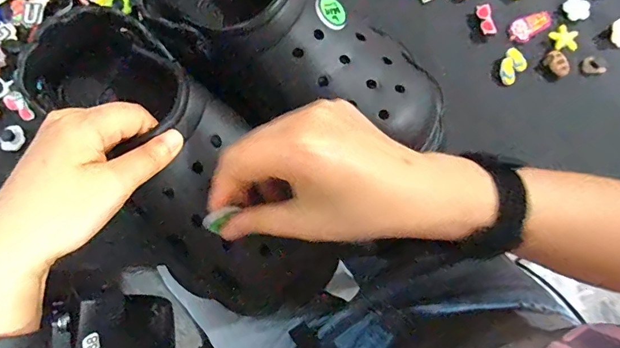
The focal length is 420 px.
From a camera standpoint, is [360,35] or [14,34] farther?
[14,34]

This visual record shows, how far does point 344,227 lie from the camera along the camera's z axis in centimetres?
22.8

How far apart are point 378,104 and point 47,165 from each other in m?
0.21

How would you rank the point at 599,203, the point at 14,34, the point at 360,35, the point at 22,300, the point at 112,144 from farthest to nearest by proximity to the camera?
the point at 14,34 → the point at 360,35 → the point at 599,203 → the point at 112,144 → the point at 22,300

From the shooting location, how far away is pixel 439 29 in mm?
428

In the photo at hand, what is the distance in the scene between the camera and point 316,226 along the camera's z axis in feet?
0.77

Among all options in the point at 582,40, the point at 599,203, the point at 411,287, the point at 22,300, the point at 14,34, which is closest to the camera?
the point at 22,300

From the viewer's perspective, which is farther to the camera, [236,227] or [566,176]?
[566,176]

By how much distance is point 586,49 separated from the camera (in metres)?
0.42

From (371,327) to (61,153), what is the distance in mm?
385

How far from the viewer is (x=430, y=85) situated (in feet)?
1.10

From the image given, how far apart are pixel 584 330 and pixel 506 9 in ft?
0.95

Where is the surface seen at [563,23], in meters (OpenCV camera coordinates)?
(0.229, -0.135, 0.425)

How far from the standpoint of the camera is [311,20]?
30.8 centimetres

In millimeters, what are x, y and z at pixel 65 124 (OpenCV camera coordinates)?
(-131, -26, 215)

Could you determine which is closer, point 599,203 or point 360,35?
point 599,203

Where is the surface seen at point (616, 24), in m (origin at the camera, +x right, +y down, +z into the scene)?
(0.271, -0.131, 0.420)

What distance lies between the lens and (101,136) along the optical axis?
22.7cm

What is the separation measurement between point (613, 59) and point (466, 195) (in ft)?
0.95

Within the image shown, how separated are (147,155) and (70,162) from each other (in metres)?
0.04

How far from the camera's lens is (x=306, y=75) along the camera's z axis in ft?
1.02

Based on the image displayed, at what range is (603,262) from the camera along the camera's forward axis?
0.882 feet

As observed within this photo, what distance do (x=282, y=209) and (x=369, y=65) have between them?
0.455ft
